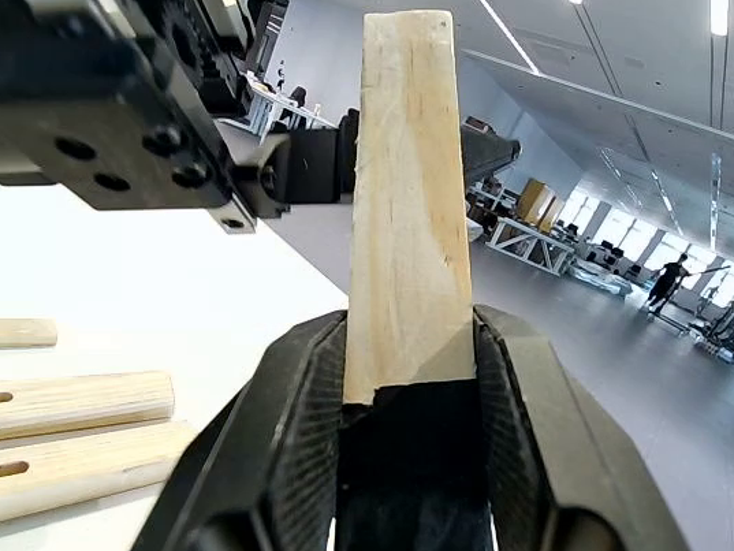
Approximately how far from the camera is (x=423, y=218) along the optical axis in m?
0.111

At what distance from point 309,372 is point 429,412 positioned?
0.032m

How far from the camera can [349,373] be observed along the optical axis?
9.4 cm

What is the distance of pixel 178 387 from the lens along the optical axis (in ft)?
1.218

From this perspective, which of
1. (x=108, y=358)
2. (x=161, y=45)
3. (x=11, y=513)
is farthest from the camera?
(x=108, y=358)

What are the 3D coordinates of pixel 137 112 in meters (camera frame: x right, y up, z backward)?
(-0.041, 0.029, -0.079)

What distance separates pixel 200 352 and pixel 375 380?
376 millimetres

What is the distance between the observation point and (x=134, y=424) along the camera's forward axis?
1.046 feet

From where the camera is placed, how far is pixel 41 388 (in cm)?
29.1

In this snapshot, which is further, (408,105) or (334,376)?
(408,105)

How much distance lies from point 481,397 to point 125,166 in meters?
0.088

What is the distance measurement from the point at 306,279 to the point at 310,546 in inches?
25.20

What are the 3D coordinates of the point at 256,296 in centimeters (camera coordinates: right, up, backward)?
(-14.9, -2.9, -57.9)

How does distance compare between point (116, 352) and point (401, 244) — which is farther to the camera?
point (116, 352)

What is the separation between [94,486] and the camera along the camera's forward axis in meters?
0.260

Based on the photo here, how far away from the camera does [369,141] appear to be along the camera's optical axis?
124mm

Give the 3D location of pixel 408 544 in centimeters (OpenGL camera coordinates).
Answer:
(0.8, -5.6, -8.3)

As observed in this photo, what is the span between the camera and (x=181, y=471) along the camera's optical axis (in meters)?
0.061

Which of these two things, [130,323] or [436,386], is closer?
[436,386]

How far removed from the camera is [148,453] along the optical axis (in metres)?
0.279

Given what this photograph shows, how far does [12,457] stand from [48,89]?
0.870 ft

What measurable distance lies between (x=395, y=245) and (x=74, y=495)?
0.267 metres

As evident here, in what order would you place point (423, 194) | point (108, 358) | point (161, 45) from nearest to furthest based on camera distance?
point (161, 45), point (423, 194), point (108, 358)
